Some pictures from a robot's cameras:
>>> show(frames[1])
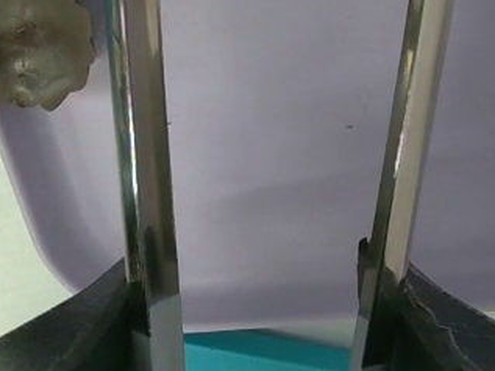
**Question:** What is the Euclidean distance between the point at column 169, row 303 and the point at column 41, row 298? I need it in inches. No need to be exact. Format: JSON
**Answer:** {"value_in": 4}

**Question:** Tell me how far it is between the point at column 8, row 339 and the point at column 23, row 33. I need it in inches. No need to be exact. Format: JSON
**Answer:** {"value_in": 3}

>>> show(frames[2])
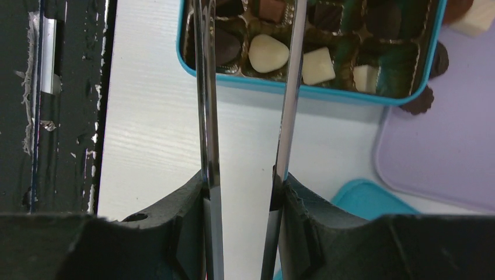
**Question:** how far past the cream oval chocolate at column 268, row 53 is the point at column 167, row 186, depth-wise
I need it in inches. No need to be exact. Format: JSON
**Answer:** {"value_in": 2}

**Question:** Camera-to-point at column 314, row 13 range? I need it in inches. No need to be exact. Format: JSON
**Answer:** {"value_in": 8}

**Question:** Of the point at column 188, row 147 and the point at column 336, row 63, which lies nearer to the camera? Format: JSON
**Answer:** {"value": "point at column 336, row 63"}

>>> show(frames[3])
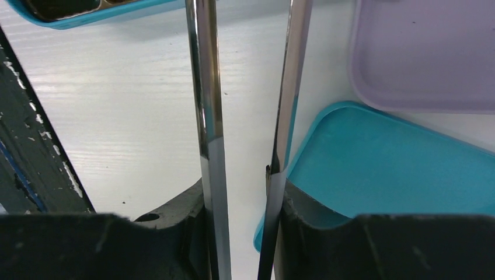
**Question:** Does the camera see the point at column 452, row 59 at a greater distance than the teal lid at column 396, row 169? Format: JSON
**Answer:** {"value": false}

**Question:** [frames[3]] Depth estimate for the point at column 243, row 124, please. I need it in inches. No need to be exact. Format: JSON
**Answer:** {"value_in": 8}

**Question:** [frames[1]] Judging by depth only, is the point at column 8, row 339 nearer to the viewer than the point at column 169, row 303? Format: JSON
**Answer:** {"value": true}

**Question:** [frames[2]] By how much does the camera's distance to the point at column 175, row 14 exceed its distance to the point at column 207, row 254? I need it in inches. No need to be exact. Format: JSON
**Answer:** {"value_in": 5}

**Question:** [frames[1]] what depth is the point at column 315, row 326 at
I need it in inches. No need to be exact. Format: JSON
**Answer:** {"value_in": 8}

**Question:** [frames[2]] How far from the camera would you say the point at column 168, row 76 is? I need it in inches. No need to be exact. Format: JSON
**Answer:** {"value_in": 9}

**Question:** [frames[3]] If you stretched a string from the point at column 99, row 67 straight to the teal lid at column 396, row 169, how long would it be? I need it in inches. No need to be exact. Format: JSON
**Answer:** {"value_in": 10}

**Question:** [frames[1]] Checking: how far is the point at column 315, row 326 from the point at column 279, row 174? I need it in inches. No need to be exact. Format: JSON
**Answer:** {"value_in": 2}

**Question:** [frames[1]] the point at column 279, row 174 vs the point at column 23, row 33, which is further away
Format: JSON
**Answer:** {"value": "point at column 279, row 174"}

